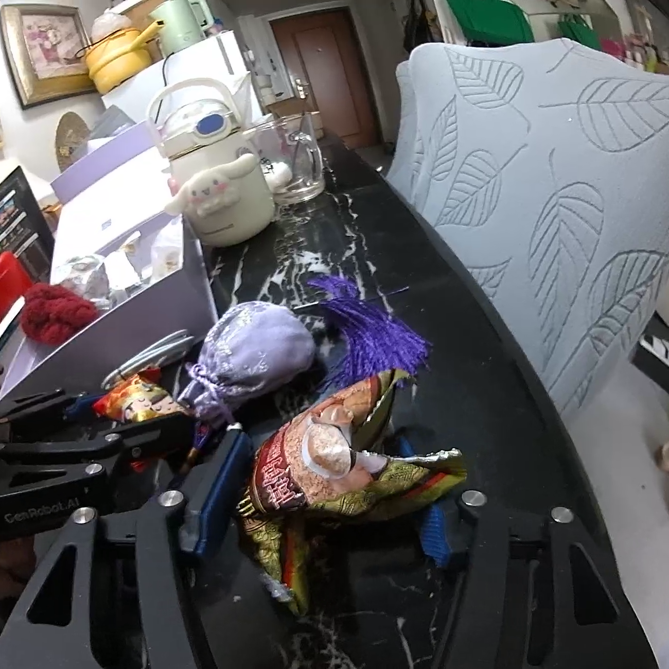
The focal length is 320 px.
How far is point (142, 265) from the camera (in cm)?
35.6
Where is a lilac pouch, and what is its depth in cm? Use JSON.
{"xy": [259, 345], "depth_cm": 15.6}
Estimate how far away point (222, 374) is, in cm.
14.7
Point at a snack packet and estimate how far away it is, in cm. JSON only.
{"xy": [322, 465], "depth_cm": 7.7}
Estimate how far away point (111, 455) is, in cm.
10.8
